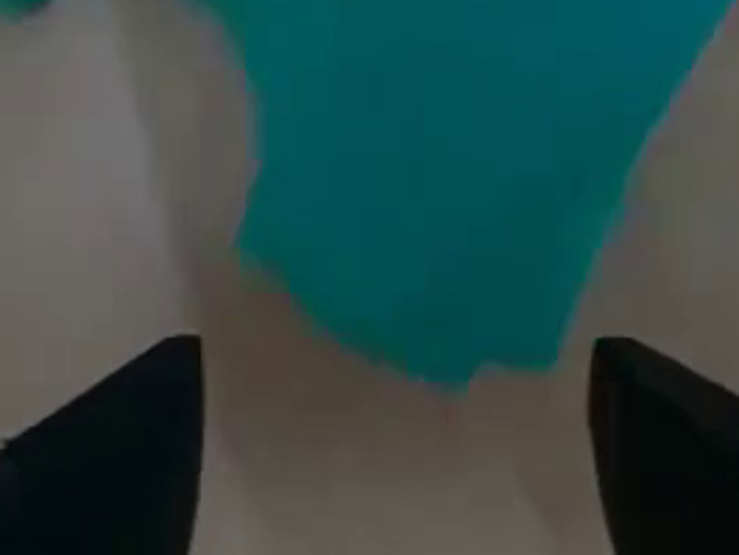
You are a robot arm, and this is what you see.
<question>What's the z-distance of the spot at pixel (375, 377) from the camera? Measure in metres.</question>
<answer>approx. 0.135 metres</answer>
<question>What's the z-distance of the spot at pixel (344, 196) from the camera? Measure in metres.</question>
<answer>approx. 0.121 metres</answer>
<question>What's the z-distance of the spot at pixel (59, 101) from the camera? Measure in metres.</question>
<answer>approx. 0.136 metres</answer>
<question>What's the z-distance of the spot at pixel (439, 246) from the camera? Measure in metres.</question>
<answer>approx. 0.121 metres</answer>
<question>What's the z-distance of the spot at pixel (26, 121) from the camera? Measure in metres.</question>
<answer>approx. 0.136 metres</answer>
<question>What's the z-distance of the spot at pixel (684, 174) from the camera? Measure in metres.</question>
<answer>approx. 0.129 metres</answer>
